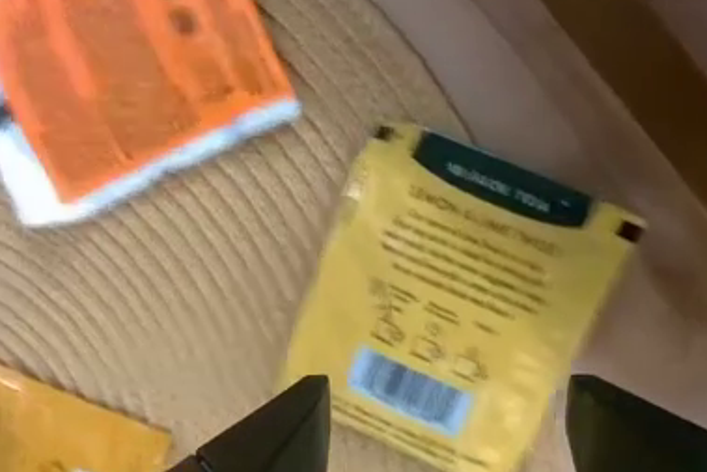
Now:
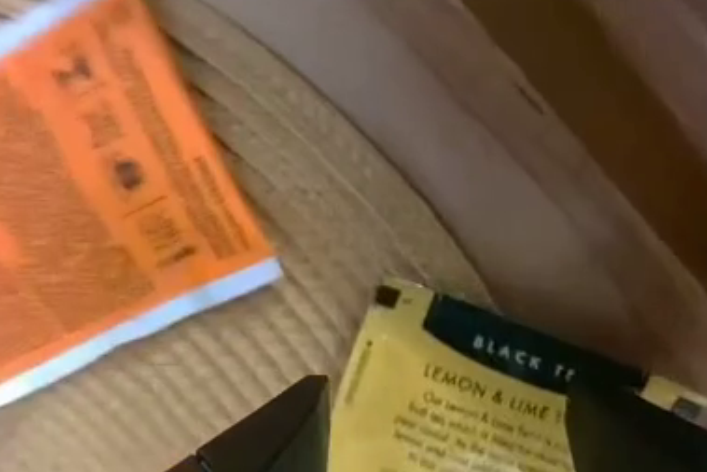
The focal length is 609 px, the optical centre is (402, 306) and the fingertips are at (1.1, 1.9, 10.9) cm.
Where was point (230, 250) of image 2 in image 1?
[260, 91]
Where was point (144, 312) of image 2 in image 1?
[189, 143]
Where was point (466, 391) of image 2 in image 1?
[443, 210]
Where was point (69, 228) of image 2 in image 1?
[137, 70]
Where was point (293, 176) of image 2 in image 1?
[315, 35]
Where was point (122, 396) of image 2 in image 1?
[165, 219]
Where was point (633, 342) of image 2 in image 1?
[583, 173]
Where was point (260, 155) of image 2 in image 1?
[290, 18]
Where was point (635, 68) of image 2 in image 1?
out of view
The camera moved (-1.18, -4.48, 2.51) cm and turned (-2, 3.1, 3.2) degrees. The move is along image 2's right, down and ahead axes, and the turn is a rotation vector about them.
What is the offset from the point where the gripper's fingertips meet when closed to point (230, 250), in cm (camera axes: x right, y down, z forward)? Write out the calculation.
In image 1: (260, 91)
Lens distortion: small
Corrected for the turn = (260, 91) rotated by (2, -3.1, -3.2) degrees = (210, 73)
Shift in y = 73 - 250 = -177 px
Pixels from centre = 73 - 306 = -233 px
Depth = (focal length × move down - pixels from centre × move ahead) / shift = (609 × (-4.48) - (-233) × 2.51) / (-177) = (-2728.32 - (-584.83)) / (-177) = -2143.49 / (-177) = 12.1 cm
Right of the camera = (x - centre x) × depth / focal length = (230 - 402) × 12.1 / 609 = -3.4 cm
Down from the camera = (y - centre y) × depth / focal length = (250 - 306) × 12.1 / 609 = -1.1 cm
Offset = (right, down, depth) - fingertips = (-3.4, -1.1, 12.1) - (1.1, 1.9, 10.9) = (-4.5, -3.0, 1.2) cm
Between the fingers? no
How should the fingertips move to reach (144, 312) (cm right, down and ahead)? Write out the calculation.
In image 1: (189, 143)
Lens distortion: small
Corrected for the turn = (189, 143) rotated by (2, -3.1, -3.2) degrees = (139, 130)
Shift in y = 130 - 312 = -182 px
Pixels from centre = 130 - 306 = -176 px
Depth = (focal length × move down - pixels from centre × move ahead) / shift = (609 × (-4.48) - (-176) × 2.51) / (-182) = (-2728.32 - (-441.76)) / (-182) = -2286.56 / (-182) = 12.6 cm
Right of the camera = (x - centre x) × depth / focal length = (144 - 402) × 12.6 / 609 = -5.3 cm
Down from the camera = (y - centre y) × depth / focal length = (312 - 306) × 12.6 / 609 = 0.1 cm
Offset = (right, down, depth) - fingertips = (-5.3, 0.1, 12.6) - (1.1, 1.9, 10.9) = (-6.4, -1.8, 1.7) cm
Between the fingers? no
